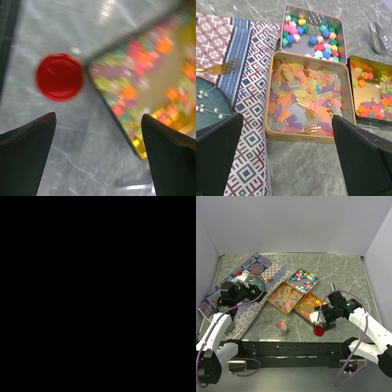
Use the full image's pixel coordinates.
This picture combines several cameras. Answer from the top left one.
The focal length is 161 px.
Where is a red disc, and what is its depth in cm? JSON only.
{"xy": [59, 77], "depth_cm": 21.3}
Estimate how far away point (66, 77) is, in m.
0.215
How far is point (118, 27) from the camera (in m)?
0.219
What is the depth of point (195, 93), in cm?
27.1
